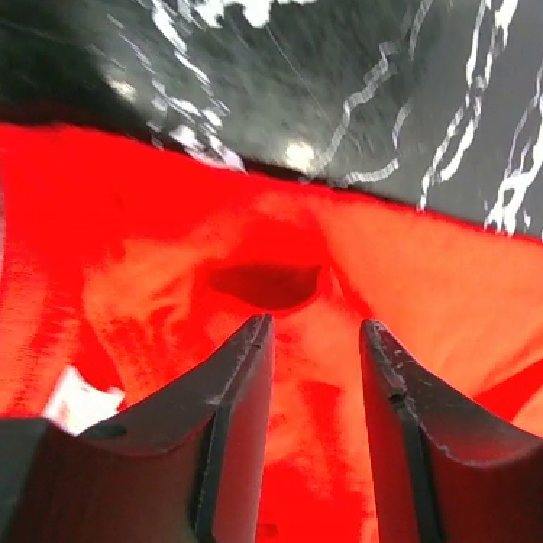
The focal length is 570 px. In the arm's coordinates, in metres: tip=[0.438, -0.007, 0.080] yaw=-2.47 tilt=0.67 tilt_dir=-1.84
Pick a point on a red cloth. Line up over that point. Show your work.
Red cloth: pixel (142, 251)
Spot straight below the gripper: (227, 246)
Gap right in the image ≈ -0.028 m
Gap up in the image ≈ 0.005 m
Image right, in the arm's axes = (cos(yaw), sin(yaw)) = (cos(-2.47), sin(-2.47)) = (-0.783, -0.622)
Image up, in the arm's axes = (-sin(yaw), cos(yaw)) = (0.622, -0.783)
Move = gap right · image right + gap up · image up = -0.028 · (-0.783, -0.622) + 0.005 · (0.622, -0.783) = (0.025, 0.014) m
Target = tip + move = (0.438, -0.007) + (0.025, 0.014) = (0.463, 0.007) m
Distance to move = √(0.025² + 0.014²) = 0.029 m
Lined up before the move (within 0.02 m)? 0.029 ≥ 0.02, so no
